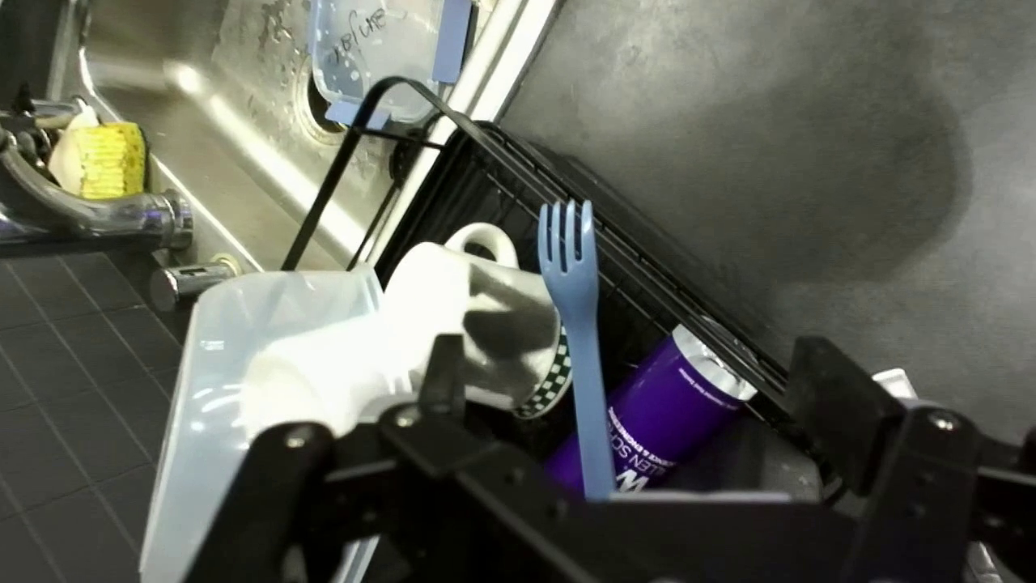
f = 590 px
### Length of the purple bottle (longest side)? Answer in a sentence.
At its longest, the purple bottle measures roughly 0.073 meters.

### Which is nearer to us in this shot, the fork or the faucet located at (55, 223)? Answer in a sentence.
When the fork and the faucet located at (55, 223) are compared by distance to the camera, the closer is the fork.

